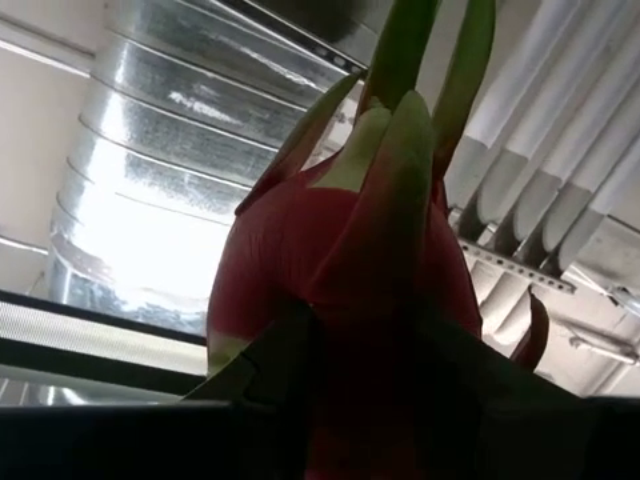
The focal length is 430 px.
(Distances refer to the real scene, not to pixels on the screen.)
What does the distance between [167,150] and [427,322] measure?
111.8cm

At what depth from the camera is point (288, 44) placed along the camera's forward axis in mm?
1062

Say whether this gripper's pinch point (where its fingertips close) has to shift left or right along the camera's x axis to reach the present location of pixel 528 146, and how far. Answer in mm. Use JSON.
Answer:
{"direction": "right", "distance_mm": 643}

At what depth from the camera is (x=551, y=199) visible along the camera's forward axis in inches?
58.43

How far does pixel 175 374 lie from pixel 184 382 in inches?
1.29

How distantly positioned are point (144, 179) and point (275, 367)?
1.158 meters

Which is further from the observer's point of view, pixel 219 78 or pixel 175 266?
pixel 175 266

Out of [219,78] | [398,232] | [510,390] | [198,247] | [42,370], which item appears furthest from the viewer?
[198,247]

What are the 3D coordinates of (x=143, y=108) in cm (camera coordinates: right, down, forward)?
(-43.4, -32.2, 104.8)

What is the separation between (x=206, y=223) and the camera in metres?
1.212

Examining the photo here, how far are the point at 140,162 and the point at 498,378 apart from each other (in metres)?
1.166

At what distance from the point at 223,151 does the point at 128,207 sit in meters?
0.297

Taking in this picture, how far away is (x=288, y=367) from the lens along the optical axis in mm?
70

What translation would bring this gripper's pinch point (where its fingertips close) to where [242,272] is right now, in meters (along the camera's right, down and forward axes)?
(-0.028, -0.012, 0.003)

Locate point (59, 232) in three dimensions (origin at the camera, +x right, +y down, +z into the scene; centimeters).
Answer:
(-75.0, -2.1, 121.7)

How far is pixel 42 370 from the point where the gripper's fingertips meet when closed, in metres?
0.993

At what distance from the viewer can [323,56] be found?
1.100m

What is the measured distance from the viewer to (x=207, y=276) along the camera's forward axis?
1.282 meters

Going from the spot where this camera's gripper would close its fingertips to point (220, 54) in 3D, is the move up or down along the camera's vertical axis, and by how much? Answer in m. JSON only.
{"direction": "up", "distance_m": 0.466}

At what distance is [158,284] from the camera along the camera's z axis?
125.0 cm

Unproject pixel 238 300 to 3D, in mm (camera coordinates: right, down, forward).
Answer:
(-21, 16, 111)

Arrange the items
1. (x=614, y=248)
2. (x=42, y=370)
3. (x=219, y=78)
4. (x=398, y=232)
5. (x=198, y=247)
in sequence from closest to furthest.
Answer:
(x=398, y=232)
(x=42, y=370)
(x=219, y=78)
(x=198, y=247)
(x=614, y=248)

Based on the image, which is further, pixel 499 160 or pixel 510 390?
pixel 499 160

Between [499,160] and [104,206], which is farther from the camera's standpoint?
[499,160]

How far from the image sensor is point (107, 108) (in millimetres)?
1067

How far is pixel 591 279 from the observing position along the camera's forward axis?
2397 mm

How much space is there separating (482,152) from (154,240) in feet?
3.347
